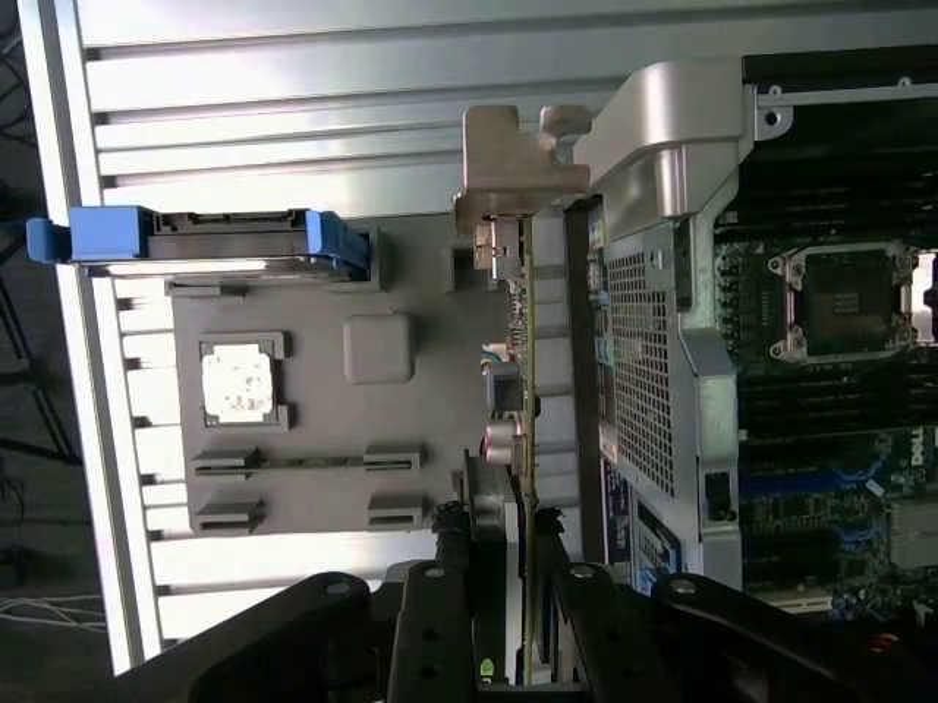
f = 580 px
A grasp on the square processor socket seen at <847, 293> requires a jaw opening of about 8.2 centimeters.
